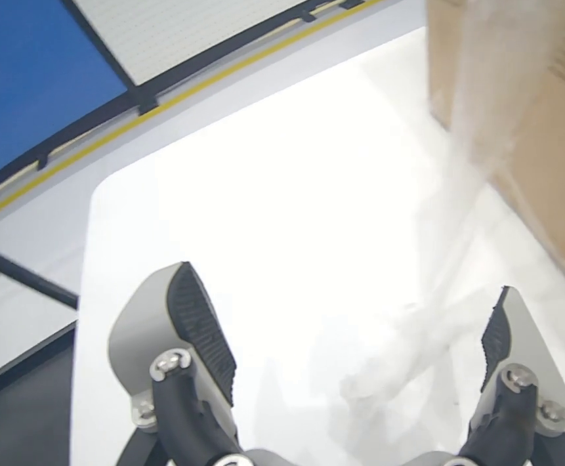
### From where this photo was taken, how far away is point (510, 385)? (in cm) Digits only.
6.5

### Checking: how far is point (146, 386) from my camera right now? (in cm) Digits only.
8.2

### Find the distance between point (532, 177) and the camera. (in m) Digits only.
0.175

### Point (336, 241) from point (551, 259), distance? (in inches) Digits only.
6.0

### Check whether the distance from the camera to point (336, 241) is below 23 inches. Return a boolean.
true

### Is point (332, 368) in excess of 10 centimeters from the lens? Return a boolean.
true

